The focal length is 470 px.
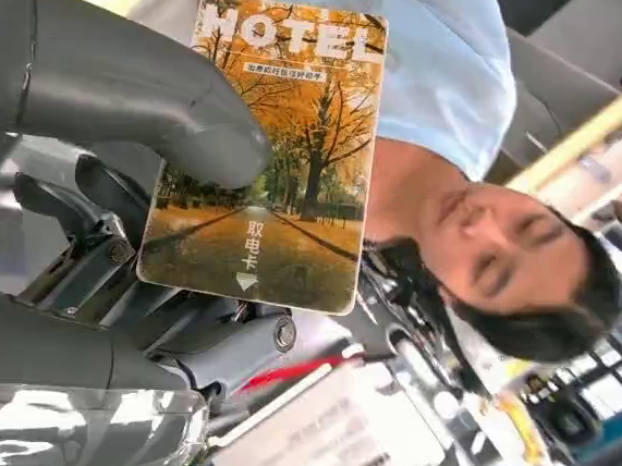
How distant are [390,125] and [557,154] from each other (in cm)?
197.6

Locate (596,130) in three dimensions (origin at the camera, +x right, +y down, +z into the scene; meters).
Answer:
(1.307, -0.476, 2.317)

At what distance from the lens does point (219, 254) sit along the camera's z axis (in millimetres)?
117

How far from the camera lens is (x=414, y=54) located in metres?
0.686

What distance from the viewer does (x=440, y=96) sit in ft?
2.202

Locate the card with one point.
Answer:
[271, 152]

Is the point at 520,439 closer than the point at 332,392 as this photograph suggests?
Yes

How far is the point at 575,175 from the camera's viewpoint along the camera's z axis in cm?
256.0

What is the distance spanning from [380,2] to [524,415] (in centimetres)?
148.9

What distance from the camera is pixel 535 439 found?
1.645 metres

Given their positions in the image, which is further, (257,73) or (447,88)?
(447,88)

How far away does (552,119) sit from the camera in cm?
244.1

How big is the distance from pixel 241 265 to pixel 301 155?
3.2 centimetres

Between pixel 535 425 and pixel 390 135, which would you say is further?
pixel 535 425

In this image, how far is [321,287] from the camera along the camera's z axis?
0.119 metres

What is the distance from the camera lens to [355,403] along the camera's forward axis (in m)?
5.390

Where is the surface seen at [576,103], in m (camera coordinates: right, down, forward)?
(1.247, -0.612, 2.364)

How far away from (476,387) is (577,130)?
4.347 feet
